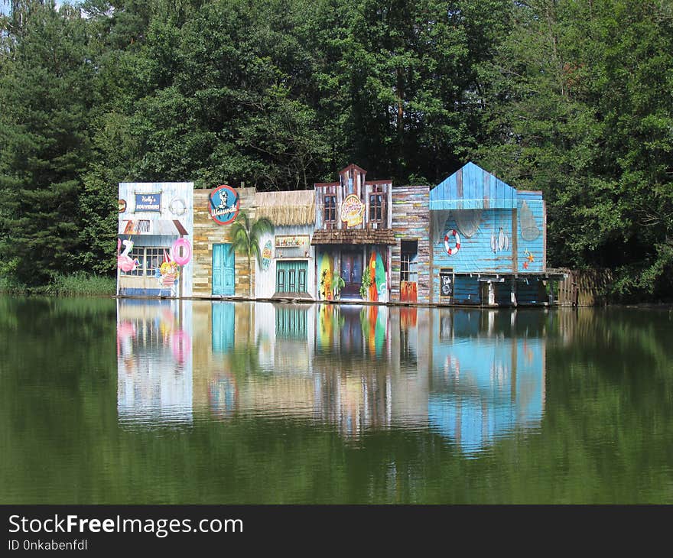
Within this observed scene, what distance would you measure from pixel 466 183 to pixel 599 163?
5.74 metres

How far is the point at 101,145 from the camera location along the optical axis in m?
55.9

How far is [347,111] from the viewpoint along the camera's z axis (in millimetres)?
49688

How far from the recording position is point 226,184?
4688 centimetres

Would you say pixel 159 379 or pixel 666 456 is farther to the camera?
pixel 159 379

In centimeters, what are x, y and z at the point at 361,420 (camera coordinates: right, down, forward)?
(36, 205, 1380)

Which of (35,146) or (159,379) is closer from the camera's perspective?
(159,379)

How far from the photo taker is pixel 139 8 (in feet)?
231

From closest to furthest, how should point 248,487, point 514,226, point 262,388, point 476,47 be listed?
point 248,487 → point 262,388 → point 514,226 → point 476,47

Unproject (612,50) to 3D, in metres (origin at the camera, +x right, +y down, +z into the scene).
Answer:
(10.29, -8.52, 35.62)

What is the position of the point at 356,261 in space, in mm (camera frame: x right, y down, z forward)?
(888, -788, 41812)

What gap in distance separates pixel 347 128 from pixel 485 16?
29.2ft

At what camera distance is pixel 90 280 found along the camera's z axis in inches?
2061

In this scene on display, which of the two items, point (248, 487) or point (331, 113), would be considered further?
point (331, 113)

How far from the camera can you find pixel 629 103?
119ft

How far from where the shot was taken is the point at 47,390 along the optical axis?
16.4 meters

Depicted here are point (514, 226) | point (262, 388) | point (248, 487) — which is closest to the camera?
point (248, 487)

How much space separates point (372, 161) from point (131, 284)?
14.7m

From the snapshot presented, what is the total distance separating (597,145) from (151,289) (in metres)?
22.0

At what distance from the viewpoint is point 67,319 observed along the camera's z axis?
110 feet

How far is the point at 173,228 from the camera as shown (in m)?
45.8

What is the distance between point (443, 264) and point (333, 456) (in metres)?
28.3

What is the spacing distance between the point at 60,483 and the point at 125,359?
10.4 m
